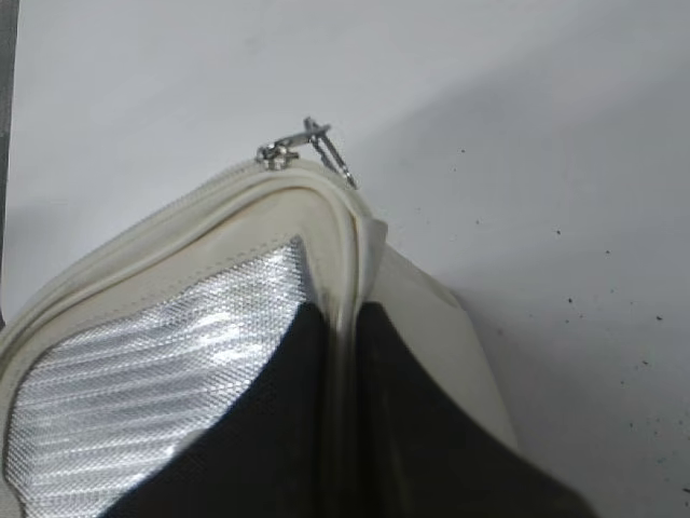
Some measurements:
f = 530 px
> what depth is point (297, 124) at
30 cm.
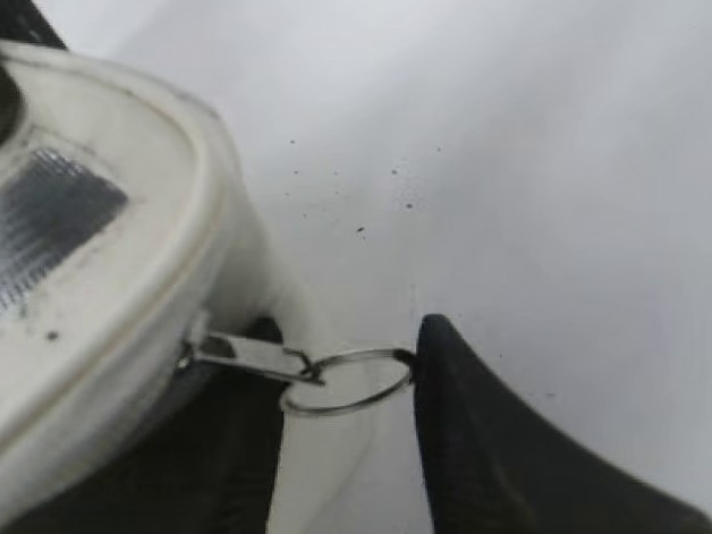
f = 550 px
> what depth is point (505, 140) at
18 cm.
